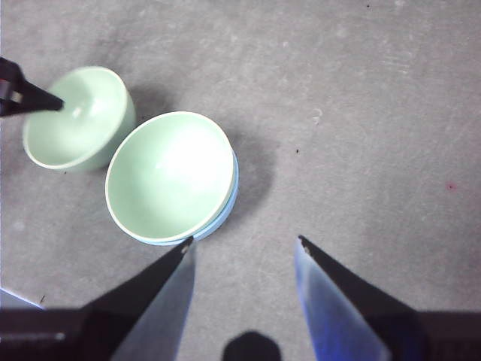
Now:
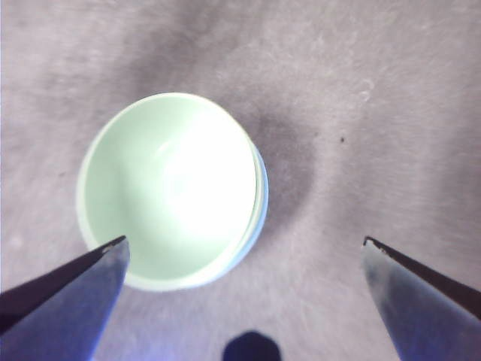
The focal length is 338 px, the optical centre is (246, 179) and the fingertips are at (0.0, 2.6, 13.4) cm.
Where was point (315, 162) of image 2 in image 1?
[276, 167]
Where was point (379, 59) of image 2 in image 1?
[327, 94]
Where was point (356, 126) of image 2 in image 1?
[308, 142]
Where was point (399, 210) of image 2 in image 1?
[335, 202]
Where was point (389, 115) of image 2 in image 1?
[332, 134]
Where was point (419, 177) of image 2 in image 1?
[351, 178]
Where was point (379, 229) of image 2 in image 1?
[320, 215]
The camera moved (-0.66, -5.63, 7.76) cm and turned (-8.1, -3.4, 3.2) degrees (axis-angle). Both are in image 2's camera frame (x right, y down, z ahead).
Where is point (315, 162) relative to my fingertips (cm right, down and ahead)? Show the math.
In image 1: (276, 167)
Lens distortion: small
Corrected for the turn = (276, 167) rotated by (8.1, 3.4, -3.2) degrees = (295, 116)
Disparity in y = 116 - 162 = -46 px
Pixels from centre = 116 - 179 = -63 px
Depth = (focal length · move down - pixels from centre · move ahead) / disparity = (338 · (-5.63) - (-63) · 7.76) / (-46) = (-1902.94 - (-488.88)) / (-46) = -1414.06 / (-46) = 30.7 cm
Right of the camera = (x - centre x) · depth / focal length = (315 - 246) · 30.7 / 338 = 6.3 cm
Down from the camera = (y - centre y) · depth / focal length = (162 - 179) · 30.7 / 338 = -1.5 cm
Offset = (right, down, depth) - fingertips = (6.3, -1.5, 30.7) - (0.0, 2.6, 13.4) = (6.3, -4.1, 17.3) cm
Would the fingertips close on that exact spot? no
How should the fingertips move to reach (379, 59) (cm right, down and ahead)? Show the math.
In image 1: (327, 94)
Lens distortion: small
Corrected for the turn = (327, 94) rotated by (8.1, 3.4, -3.2) degrees = (346, 34)
Disparity in x = 346 - 379 = -33 px
Pixels from centre = 346 - 246 = 100 px
Depth = (focal length · move right - pixels from centre · move ahead) / disparity = (338 · (-0.66) - 100 · 7.76) / (-33) = (-223.08 - 776) / (-33) = -999.08 / (-33) = 30.3 cm
Right of the camera = (x - centre x) · depth / focal length = (379 - 246) · 30.3 / 338 = 11.9 cm
Down from the camera = (y - centre y) · depth / focal length = (59 - 179) · 30.3 / 338 = -10.8 cm
Offset = (right, down, depth) - fingertips = (11.9, -10.8, 30.3) - (0.0, 2.6, 13.4) = (11.9, -13.4, 16.9) cm
Would the fingertips close on that exact spot? no
